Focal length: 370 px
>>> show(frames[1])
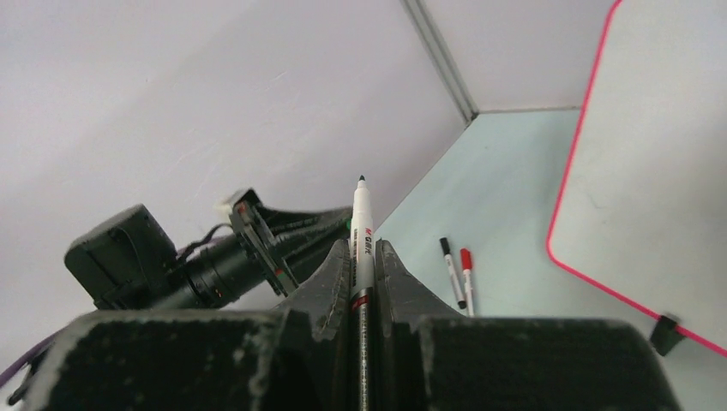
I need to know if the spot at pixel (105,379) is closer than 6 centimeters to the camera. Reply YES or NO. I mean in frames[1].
YES.
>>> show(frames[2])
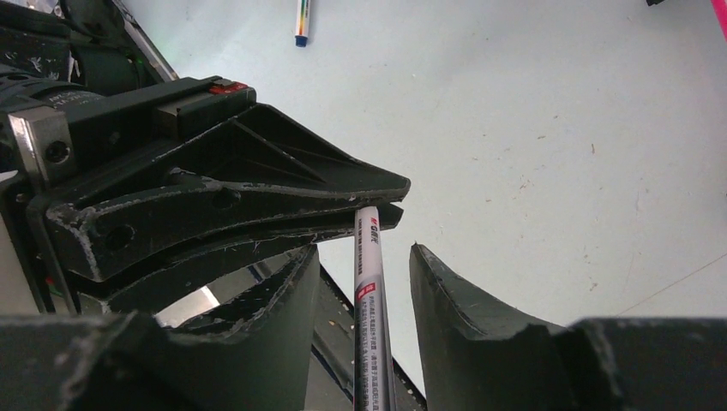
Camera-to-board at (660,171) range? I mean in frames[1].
About 34 centimeters.
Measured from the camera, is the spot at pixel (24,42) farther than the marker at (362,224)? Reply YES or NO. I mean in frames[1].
YES.
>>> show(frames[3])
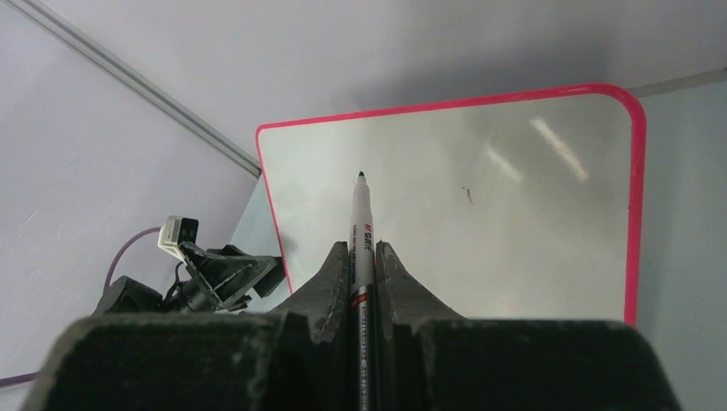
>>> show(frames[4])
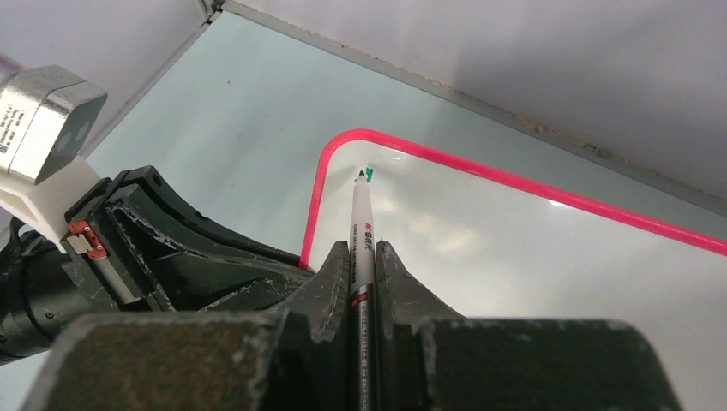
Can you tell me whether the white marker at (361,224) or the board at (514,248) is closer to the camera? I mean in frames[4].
The white marker.
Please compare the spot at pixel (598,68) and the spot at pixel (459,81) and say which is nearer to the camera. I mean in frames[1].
The spot at pixel (598,68).
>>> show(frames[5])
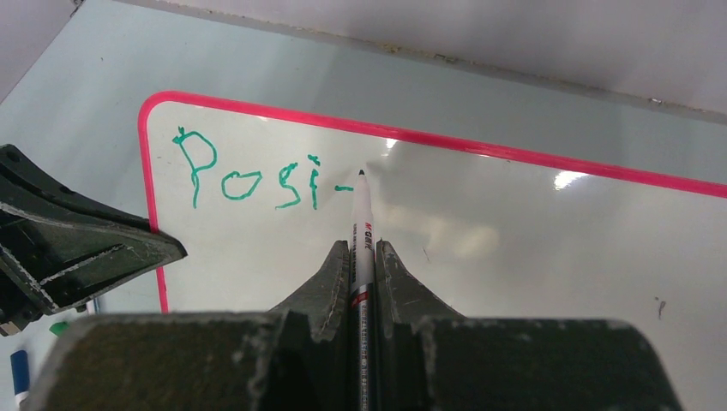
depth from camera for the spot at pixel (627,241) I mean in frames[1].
About 36 centimeters.
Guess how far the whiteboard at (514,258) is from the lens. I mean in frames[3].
About 26 centimeters.
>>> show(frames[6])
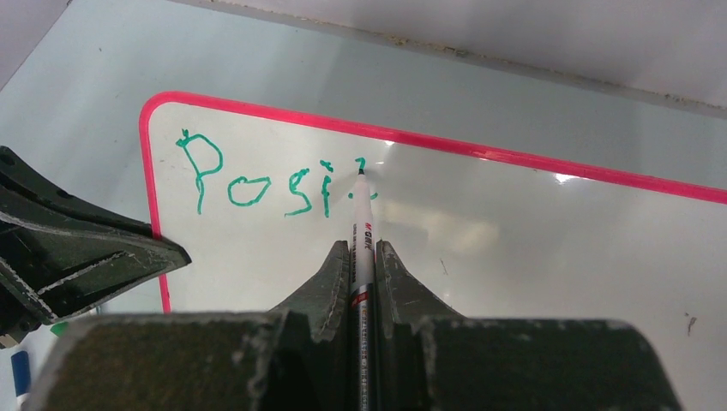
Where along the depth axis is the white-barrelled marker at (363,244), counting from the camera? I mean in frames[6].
About 13 centimeters.
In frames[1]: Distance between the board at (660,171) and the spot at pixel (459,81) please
About 57 centimeters.
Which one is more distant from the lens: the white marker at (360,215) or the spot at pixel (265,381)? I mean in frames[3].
The white marker at (360,215).
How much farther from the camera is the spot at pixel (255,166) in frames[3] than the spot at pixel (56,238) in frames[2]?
88 centimeters.
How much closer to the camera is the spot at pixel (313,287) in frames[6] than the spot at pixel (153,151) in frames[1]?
48 centimeters.
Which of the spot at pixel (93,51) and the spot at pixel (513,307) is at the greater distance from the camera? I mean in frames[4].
The spot at pixel (93,51).
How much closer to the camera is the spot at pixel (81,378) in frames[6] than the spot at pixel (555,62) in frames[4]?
37 centimeters.
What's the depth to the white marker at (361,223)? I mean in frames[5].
About 15 centimeters.
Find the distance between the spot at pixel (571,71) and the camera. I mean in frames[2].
About 27 centimeters.
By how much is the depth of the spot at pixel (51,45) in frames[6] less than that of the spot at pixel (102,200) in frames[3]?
19 centimeters.
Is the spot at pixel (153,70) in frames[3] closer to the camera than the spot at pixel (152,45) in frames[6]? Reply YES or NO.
NO.
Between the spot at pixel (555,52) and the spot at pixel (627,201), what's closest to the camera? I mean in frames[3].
The spot at pixel (627,201).
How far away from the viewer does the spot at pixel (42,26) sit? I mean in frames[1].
About 49 centimeters.
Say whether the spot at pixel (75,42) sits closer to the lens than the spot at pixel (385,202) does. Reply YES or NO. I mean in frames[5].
NO.
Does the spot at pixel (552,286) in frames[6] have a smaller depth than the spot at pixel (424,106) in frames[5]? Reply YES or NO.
YES.
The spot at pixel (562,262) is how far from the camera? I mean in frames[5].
About 20 centimeters.
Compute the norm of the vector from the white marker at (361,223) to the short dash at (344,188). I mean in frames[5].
About 7 centimeters.
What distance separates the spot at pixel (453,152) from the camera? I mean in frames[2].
About 30 centimeters.
